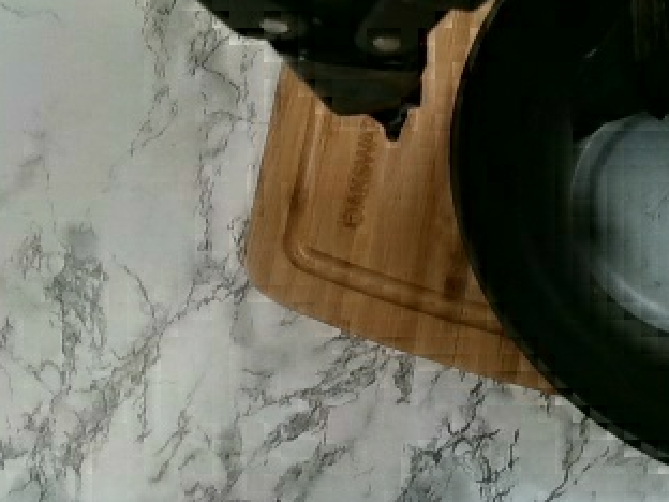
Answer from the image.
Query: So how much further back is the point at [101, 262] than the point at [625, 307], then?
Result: 0.068 m
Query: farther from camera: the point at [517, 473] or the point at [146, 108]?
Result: The point at [146, 108]
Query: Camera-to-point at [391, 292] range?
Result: 0.241 m
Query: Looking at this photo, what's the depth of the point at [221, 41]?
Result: 0.296 m
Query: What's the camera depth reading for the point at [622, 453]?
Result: 0.233 m
